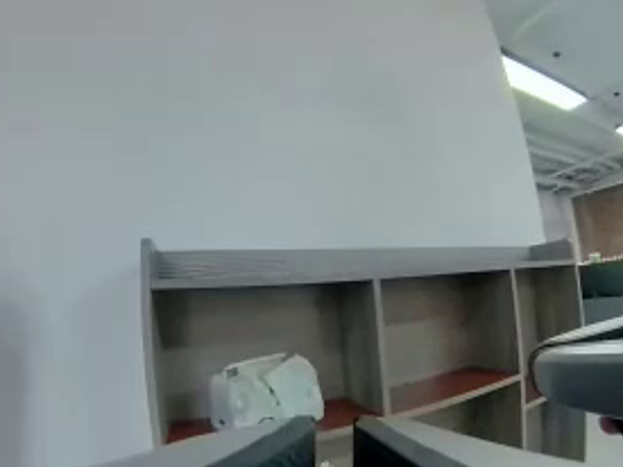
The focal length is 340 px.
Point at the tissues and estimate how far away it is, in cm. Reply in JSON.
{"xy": [266, 388], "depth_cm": 41.7}
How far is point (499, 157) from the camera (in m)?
0.859
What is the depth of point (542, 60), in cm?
225.0
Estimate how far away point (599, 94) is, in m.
2.671
